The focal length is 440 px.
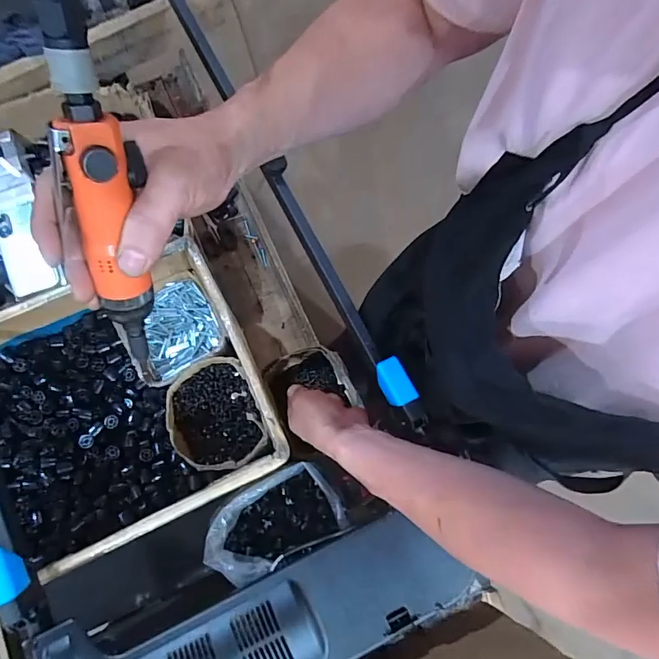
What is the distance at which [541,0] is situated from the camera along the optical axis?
281mm

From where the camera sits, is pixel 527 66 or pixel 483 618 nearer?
pixel 527 66

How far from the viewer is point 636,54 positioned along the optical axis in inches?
9.32

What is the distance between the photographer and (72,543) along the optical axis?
577 millimetres

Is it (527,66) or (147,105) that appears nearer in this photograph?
(527,66)

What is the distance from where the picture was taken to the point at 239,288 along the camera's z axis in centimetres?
84.1

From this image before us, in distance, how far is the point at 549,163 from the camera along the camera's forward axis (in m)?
0.287

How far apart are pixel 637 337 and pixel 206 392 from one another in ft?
1.820

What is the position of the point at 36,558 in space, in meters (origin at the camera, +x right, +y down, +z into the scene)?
(-0.418, 0.326, 0.561)

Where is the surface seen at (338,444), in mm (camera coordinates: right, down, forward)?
(6, 128, 483)

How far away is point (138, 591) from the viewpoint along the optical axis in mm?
744

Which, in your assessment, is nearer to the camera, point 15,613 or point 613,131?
point 613,131

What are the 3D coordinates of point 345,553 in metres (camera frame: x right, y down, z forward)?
(0.014, 0.252, 0.489)

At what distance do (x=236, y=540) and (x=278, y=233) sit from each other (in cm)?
123.7

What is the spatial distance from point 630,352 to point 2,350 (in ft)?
2.506

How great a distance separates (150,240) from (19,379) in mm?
535

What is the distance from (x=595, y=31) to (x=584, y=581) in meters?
0.334

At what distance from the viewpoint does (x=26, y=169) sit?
0.702m

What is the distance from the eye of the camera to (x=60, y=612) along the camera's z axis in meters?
0.672

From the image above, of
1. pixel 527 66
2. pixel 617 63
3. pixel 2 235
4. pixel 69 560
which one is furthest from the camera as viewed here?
pixel 2 235

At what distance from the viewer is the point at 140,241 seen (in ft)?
0.895

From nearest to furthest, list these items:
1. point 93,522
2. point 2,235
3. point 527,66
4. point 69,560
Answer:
point 527,66, point 69,560, point 93,522, point 2,235

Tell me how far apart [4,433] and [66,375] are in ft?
0.415
